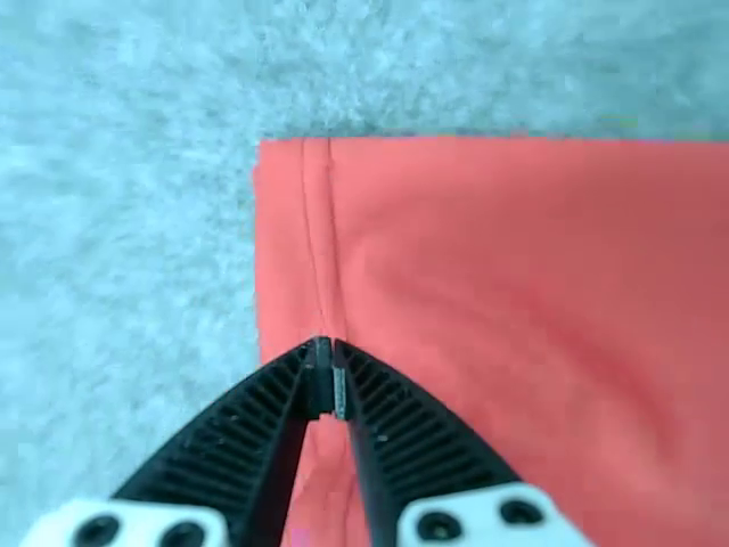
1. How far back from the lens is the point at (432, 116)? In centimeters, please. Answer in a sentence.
The z-distance from the camera to the point at (432, 116) is 14.6 centimeters.
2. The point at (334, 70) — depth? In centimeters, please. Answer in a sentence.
Measured from the camera, the point at (334, 70) is 14.4 centimeters away.
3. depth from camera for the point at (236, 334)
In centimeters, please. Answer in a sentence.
Seen from the camera, the point at (236, 334) lies at a depth of 16.7 centimeters.
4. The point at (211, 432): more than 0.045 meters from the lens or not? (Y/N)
Y
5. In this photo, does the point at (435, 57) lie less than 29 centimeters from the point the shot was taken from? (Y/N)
Y
